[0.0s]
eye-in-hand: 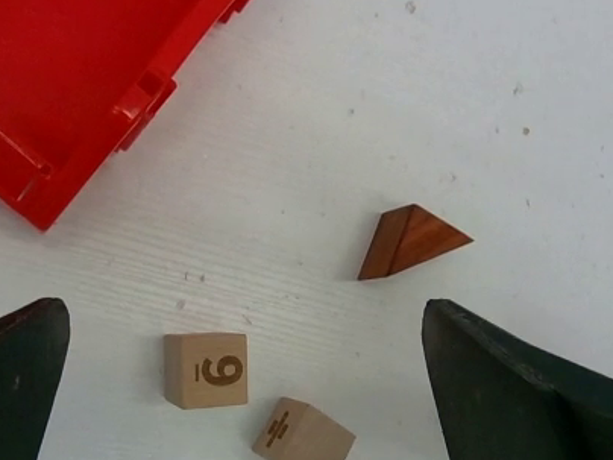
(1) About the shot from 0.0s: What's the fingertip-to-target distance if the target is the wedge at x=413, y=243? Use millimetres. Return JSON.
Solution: {"answer_mm": 171}
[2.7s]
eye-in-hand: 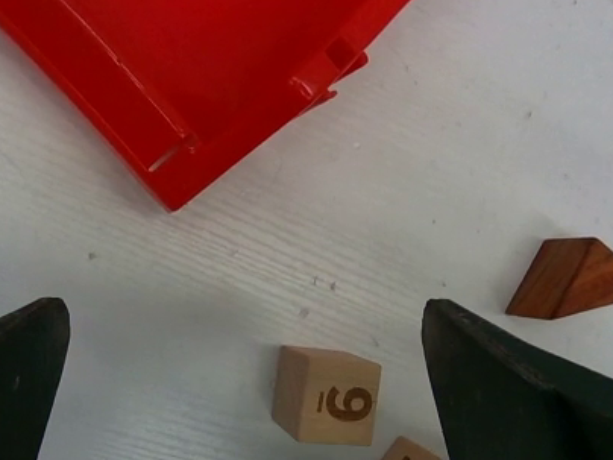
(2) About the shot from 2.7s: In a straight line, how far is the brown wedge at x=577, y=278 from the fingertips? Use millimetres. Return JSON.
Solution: {"answer_mm": 166}
